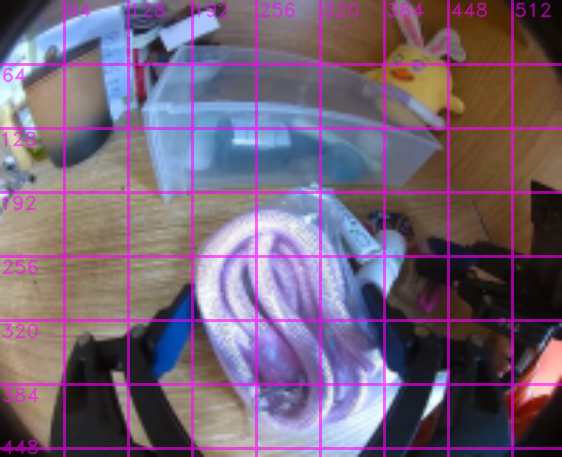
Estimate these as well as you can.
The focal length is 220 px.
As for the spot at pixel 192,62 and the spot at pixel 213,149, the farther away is the spot at pixel 192,62.
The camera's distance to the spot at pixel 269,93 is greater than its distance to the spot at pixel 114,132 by 7.3cm.
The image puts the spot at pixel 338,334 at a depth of 8.3cm.
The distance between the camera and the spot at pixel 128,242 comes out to 12.1cm.
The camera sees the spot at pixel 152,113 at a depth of 8.2cm.
